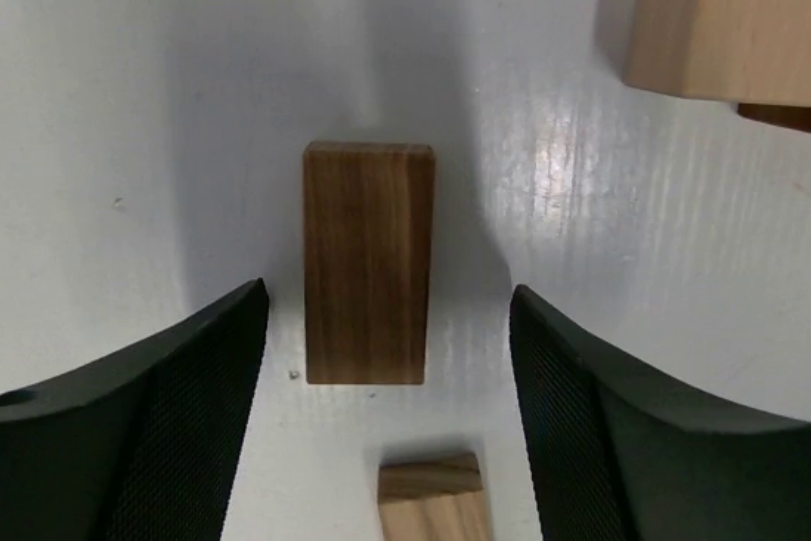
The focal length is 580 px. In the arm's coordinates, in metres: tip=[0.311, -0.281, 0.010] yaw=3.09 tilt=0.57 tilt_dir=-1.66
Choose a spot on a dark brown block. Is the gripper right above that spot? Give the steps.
Dark brown block: pixel (370, 260)
Spot straight below the gripper: (385, 294)
Error right in the image: about -0.004 m
Error up in the image: about 0.013 m
Image right, in the arm's axes = (cos(yaw), sin(yaw)) = (cos(3.09), sin(3.09)) = (-0.999, 0.052)
Image up, in the arm's axes = (-sin(yaw), cos(yaw)) = (-0.052, -0.999)
Move = error right * image right + error up * image up = -0.004 * (-0.999, 0.052) + 0.013 * (-0.052, -0.999) = (0.003, -0.013) m
New position = tip + move = (0.311, -0.281) + (0.003, -0.013) = (0.314, -0.294) m
Length of the move = sqrt(0.003^2 + (-0.013)^2) = 0.013 m
Lined up (within 0.02 m)? 0.013 < 0.02, so yes
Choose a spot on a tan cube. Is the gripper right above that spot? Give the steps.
Tan cube: pixel (740, 19)
Spot straight below the gripper: (385, 294)
Error right in the image: about 0.067 m
Error up in the image: about 0.066 m
Image right, in the arm's axes = (cos(yaw), sin(yaw)) = (cos(3.09), sin(3.09)) = (-0.999, 0.052)
Image up, in the arm's axes = (-sin(yaw), cos(yaw)) = (-0.052, -0.999)
Move = error right * image right + error up * image up = 0.067 * (-0.999, 0.052) + 0.066 * (-0.052, -0.999) = (-0.070, -0.062) m
New position = tip + move = (0.311, -0.281) + (-0.070, -0.062) = (0.241, -0.343) m
Length of the move = sqrt((-0.070)^2 + (-0.062)^2) = 0.094 m
Lined up (within 0.02 m)? 0.094 >= 0.02, so no
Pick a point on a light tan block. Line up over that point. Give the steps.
Light tan block: pixel (436, 519)
Spot straight below the gripper: (385, 294)
Error right in the image: about 0.013 m
Error up in the image: about -0.064 m
Image right, in the arm's axes = (cos(yaw), sin(yaw)) = (cos(3.09), sin(3.09)) = (-0.999, 0.052)
Image up, in the arm's axes = (-sin(yaw), cos(yaw)) = (-0.052, -0.999)
Move = error right * image right + error up * image up = 0.013 * (-0.999, 0.052) + (-0.064) * (-0.052, -0.999) = (-0.010, 0.065) m
New position = tip + move = (0.311, -0.281) + (-0.010, 0.065) = (0.301, -0.216) m
Length of the move = sqrt((-0.010)^2 + 0.065^2) = 0.066 m
Already lined up (within 0.02 m)? 0.066 >= 0.02, so no
